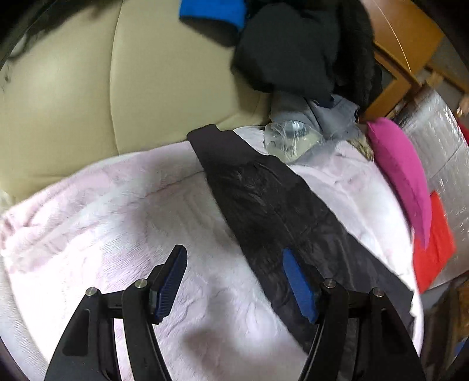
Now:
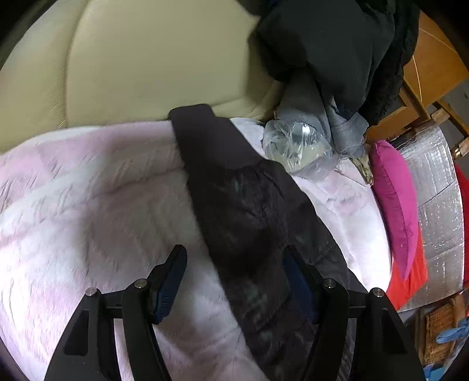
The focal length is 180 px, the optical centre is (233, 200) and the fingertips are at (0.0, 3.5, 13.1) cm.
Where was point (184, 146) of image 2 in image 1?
[201, 156]
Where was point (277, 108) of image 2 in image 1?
[270, 113]
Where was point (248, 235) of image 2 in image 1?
[254, 211]
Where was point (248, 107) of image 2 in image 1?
[246, 117]
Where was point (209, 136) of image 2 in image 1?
[217, 147]
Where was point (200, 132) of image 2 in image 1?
[211, 145]
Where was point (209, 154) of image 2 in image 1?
[217, 158]
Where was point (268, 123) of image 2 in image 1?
[266, 126]
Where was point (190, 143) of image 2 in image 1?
[203, 153]
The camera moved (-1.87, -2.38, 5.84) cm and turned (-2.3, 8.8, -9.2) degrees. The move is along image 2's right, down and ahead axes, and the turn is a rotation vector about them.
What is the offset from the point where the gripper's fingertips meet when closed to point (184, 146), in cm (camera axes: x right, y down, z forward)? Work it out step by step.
In image 1: (201, 156)
Lens distortion: small
With the camera's turn undone = (201, 156) rotated by (2.3, -8.8, 9.2) degrees = (180, 139)
Shift in y = 139 - 146 = -7 px, too small to triangulate
Depth by eye ~ 13.7 cm
Right of the camera ~ -4.0 cm
Down from the camera ~ -4.4 cm
Offset = (right, down, depth) - fingertips = (-4.0, -4.4, 13.7) - (0.0, 3.5, 13.1) = (-4.0, -7.9, 0.6) cm
Between the fingers? no
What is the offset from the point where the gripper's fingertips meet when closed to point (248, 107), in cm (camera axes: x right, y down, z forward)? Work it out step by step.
In image 1: (246, 117)
Lens distortion: too large to triangulate
Depth by eye ~ 21.2 cm
Right of the camera ~ 2.0 cm
Down from the camera ~ -12.3 cm
Offset = (right, down, depth) - fingertips = (2.0, -12.3, 21.2) - (0.0, 3.5, 13.1) = (2.0, -15.8, 8.1) cm
Between the fingers? no
